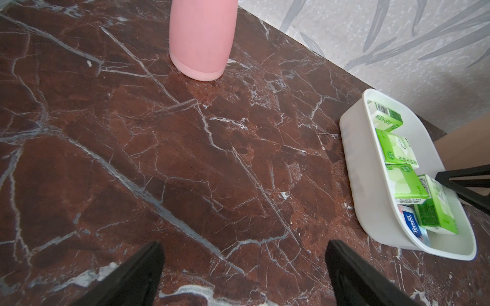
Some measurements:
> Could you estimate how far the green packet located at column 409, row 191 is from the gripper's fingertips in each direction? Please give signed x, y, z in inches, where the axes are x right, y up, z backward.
(9.3, -0.1, -5.8)
